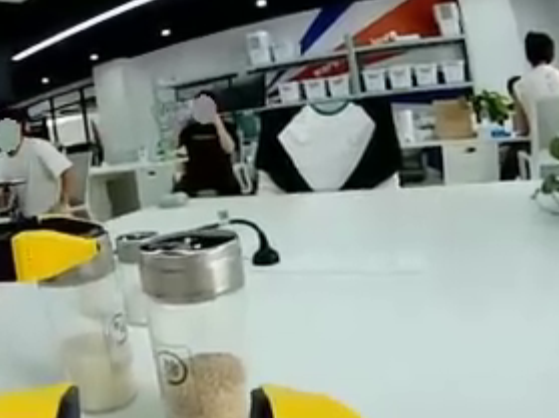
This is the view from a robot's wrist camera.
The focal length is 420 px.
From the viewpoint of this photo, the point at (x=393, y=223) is 0.72 meters away.
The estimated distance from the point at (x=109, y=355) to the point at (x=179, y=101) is 5.68 meters.
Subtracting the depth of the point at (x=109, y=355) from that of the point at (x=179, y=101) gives 5.32 meters.
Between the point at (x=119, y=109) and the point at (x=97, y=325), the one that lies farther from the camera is the point at (x=119, y=109).
